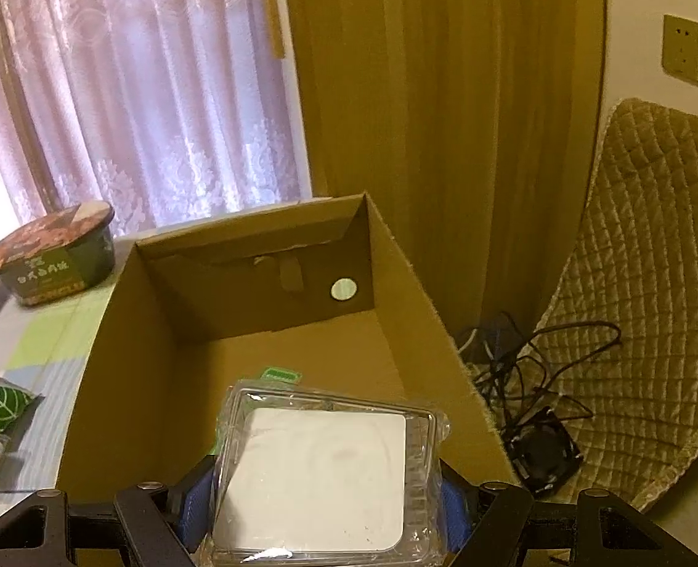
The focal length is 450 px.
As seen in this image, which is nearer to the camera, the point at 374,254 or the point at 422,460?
the point at 422,460

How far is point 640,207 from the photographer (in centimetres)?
55.0

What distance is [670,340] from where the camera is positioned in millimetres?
490

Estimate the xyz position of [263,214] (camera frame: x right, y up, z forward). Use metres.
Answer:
(-0.071, 0.060, 0.384)

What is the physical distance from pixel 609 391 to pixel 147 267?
65.2cm

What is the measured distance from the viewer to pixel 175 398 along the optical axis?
0.386m

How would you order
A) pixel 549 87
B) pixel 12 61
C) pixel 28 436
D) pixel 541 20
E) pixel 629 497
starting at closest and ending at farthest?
pixel 28 436 → pixel 629 497 → pixel 541 20 → pixel 549 87 → pixel 12 61

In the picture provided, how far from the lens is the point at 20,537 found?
0.192 ft

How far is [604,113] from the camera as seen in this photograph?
668 mm

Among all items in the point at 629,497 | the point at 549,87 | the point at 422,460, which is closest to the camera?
the point at 422,460

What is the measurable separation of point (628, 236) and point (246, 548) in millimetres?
663

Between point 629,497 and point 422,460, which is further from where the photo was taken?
point 629,497

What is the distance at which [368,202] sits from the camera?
391 mm

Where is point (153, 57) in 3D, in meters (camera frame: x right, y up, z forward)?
(-0.591, 0.734, 1.236)

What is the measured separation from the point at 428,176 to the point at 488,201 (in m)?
0.121

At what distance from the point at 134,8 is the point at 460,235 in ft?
3.917

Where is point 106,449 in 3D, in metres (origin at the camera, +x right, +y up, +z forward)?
(-0.148, -0.097, 0.240)

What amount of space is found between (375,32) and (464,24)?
13.2 centimetres

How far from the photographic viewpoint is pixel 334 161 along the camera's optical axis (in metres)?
0.674

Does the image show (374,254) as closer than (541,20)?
Yes

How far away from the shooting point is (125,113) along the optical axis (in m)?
1.331

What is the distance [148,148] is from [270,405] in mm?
1526

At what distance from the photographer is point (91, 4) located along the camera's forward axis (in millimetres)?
1086
